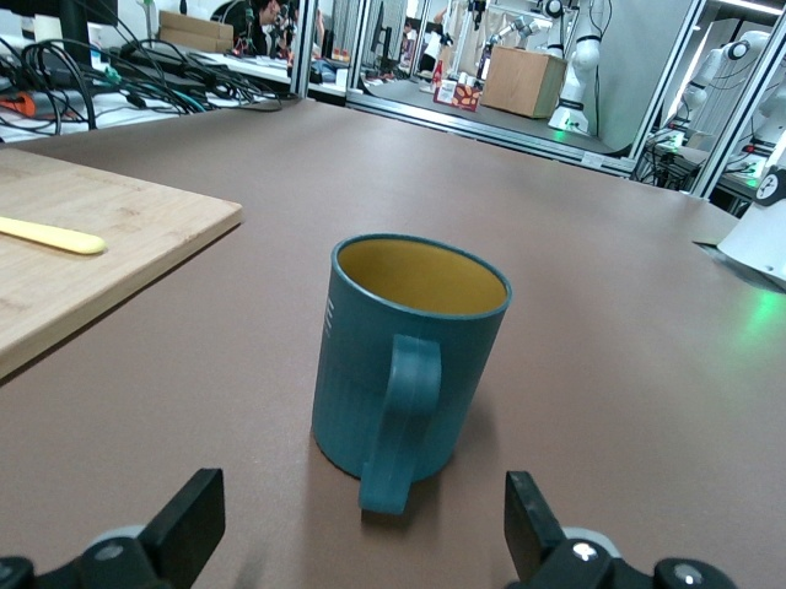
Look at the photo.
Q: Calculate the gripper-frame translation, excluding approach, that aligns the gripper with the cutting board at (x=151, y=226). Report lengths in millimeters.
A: 185 millimetres left, 102 millimetres up
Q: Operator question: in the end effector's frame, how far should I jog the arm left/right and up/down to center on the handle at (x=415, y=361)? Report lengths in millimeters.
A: 17 millimetres right, 40 millimetres up
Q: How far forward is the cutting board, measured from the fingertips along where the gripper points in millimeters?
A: 222 millimetres
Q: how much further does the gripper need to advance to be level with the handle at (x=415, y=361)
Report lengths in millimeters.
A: 7 millimetres
